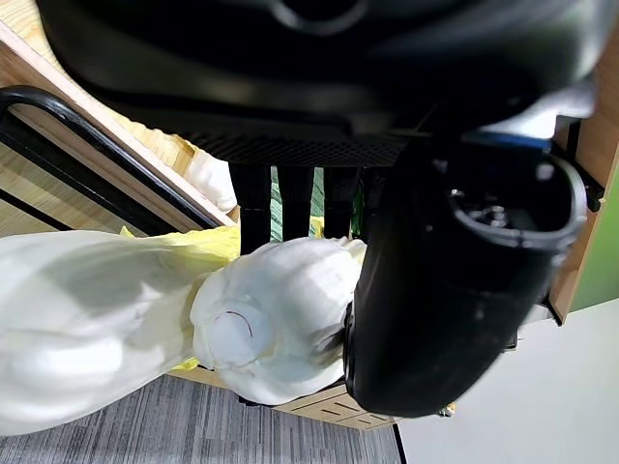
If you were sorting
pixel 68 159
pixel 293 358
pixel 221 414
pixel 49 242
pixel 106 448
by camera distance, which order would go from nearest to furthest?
pixel 293 358 < pixel 49 242 < pixel 68 159 < pixel 106 448 < pixel 221 414

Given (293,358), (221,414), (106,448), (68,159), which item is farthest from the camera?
(221,414)

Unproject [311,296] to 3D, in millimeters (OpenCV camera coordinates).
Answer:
(-4, 16, 89)

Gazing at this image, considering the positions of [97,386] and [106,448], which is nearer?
[97,386]

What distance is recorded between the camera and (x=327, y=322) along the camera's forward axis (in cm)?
8.7

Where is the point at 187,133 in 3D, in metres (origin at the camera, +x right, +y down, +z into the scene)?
(-0.031, -0.025, 0.066)

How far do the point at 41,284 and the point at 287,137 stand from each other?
112 millimetres

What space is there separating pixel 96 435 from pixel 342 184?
920 mm

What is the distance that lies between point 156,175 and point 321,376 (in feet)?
0.96

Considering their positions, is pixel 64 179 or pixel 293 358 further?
pixel 64 179

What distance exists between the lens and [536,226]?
47mm

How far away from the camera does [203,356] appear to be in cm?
10.4

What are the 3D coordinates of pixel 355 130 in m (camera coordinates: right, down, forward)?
(0.006, -0.022, 0.057)

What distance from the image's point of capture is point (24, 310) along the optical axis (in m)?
0.10

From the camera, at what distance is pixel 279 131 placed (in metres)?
0.06

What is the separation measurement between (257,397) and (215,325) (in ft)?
0.09

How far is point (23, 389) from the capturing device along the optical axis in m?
0.09

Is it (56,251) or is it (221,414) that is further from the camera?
(221,414)

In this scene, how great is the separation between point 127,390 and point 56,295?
44 millimetres

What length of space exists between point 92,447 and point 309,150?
0.94 meters

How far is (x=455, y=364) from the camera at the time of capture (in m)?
0.06

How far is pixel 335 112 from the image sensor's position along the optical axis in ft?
0.17

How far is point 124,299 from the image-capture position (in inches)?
4.68
